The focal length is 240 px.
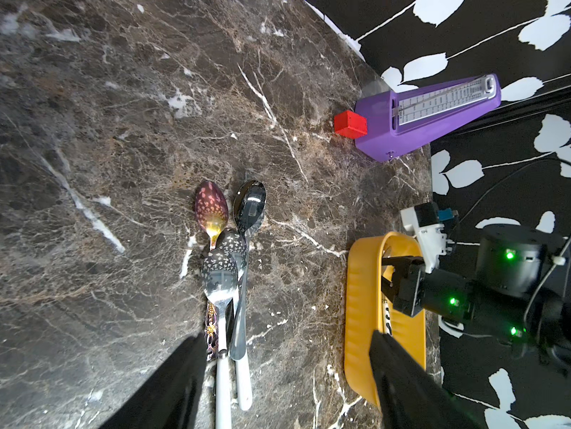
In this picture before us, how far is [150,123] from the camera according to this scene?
0.222 m

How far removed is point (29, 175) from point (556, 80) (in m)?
0.953

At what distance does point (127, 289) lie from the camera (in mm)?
203

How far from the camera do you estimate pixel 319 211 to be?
370 millimetres

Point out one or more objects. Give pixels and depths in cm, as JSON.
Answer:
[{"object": "purple wedge-shaped stand", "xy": [426, 115], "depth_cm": 38.3}, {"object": "small red block", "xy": [350, 124], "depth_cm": 39.4}]

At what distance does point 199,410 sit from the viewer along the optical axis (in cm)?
23.8

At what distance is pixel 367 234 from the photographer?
0.456 meters

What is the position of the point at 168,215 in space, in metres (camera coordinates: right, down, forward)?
(-0.111, 0.000, 0.229)

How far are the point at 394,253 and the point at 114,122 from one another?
432mm

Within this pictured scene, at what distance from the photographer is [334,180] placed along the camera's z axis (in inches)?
15.74

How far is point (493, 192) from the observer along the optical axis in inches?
26.90

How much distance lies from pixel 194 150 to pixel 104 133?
7.6 centimetres

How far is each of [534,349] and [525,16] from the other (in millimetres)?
516

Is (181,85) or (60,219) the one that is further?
(181,85)

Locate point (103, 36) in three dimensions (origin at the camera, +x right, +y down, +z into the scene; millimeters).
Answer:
(-157, -143, 202)

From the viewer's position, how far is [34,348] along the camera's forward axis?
16.6 centimetres

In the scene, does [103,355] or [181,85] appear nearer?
[103,355]

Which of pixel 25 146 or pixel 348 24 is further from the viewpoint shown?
pixel 348 24
